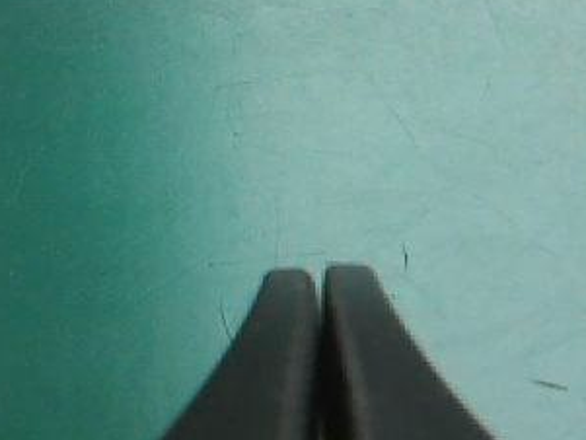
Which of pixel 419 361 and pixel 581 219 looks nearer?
pixel 419 361

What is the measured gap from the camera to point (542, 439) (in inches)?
9.89

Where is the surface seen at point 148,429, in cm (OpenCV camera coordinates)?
(-3.5, 5.0, 24.7)

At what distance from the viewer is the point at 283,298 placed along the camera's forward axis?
0.11 metres

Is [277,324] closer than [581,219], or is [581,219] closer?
[277,324]

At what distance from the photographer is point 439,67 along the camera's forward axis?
0.973 feet

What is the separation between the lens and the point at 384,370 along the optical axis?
0.09 m

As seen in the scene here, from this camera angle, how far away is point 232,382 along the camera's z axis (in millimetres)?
91

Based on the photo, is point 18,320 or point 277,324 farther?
point 18,320

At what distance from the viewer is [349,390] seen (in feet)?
0.30

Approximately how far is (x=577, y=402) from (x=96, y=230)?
134 mm

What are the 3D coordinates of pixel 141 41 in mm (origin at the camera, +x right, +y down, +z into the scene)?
(-47, -55, 295)

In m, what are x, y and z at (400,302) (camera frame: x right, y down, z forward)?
(0.029, 0.022, 0.264)

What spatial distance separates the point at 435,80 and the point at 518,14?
0.04 metres

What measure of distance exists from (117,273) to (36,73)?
2.77 inches

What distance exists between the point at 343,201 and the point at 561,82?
0.268 feet

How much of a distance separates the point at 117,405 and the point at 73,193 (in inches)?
2.38

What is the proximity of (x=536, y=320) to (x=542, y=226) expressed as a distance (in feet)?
0.09

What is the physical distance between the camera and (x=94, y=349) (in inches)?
10.00

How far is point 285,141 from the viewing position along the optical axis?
0.927ft

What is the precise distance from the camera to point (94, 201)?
0.27m
